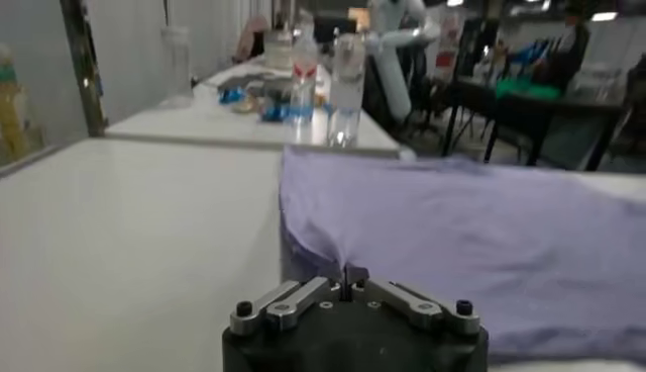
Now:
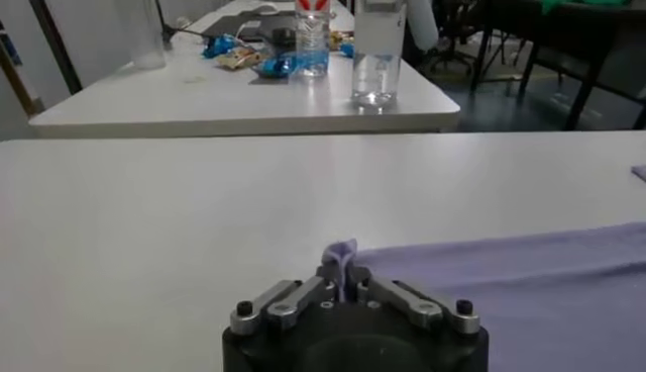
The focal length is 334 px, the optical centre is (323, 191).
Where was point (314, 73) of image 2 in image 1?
[301, 120]
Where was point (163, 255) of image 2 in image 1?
[206, 197]
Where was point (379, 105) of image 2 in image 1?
[343, 142]
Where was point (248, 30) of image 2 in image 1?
[254, 88]
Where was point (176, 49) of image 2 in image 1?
[197, 96]
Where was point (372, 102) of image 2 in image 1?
[340, 140]
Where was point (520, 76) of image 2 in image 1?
[485, 147]
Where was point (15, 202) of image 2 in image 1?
[111, 170]
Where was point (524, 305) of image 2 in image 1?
[398, 227]
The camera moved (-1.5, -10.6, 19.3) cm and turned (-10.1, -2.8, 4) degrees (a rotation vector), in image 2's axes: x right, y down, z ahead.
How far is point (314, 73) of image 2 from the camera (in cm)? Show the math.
Same point in image 1: (301, 120)
Lens distortion: small
Corrected for the turn = (301, 120) rotated by (10.1, 2.8, -4) degrees = (309, 57)
Disparity in y = 57 - 73 = -16 px
Pixels from centre = 57 - 191 = -134 px
Depth = (focal length × move down - pixels from centre × move ahead) / disparity = (334 × (-10.6) - (-134) × 19.3) / (-16) = (-3540.4 - (-2586.2)) / (-16) = -954.2 / (-16) = 59.6 cm
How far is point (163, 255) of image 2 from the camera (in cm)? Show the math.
Same point in image 1: (206, 197)
Lens distortion: small
Corrected for the turn = (206, 197) rotated by (10.1, 2.8, -4) degrees = (222, 146)
Disparity in y = 146 - 255 = -109 px
Pixels from centre = 146 - 191 = -45 px
Depth = (focal length × move down - pixels from centre × move ahead) / disparity = (334 × (-10.6) - (-45) × 19.3) / (-109) = (-3540.4 - (-868.5)) / (-109) = -2671.9 / (-109) = 24.5 cm
